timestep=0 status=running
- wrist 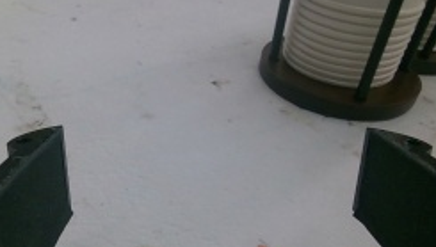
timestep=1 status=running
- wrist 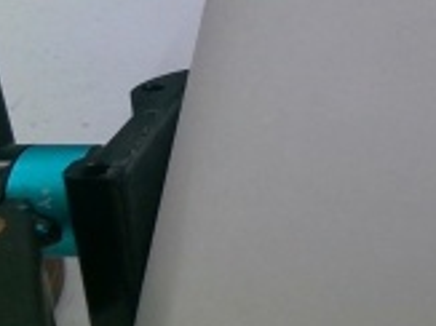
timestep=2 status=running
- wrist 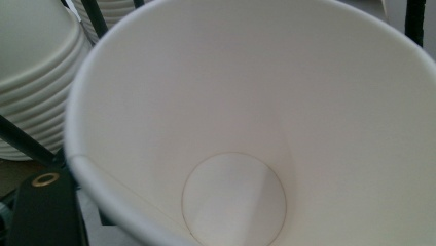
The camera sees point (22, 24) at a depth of eighty-six millimetres.
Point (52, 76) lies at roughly ninety-eight millimetres from the camera.
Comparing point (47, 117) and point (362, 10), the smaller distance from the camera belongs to point (47, 117).
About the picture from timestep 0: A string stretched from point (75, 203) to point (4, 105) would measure ninety-five millimetres.
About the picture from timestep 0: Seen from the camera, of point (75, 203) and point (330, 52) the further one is point (330, 52).
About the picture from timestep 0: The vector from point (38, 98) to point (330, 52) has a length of one hundred eighty-one millimetres.
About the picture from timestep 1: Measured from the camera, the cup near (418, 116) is sixty-three millimetres away.
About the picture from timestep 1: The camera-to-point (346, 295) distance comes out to fifty-nine millimetres.
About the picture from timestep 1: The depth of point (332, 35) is sixty-eight millimetres.
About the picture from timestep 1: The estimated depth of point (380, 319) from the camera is fifty-eight millimetres.
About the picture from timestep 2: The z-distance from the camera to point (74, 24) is one hundred nine millimetres.
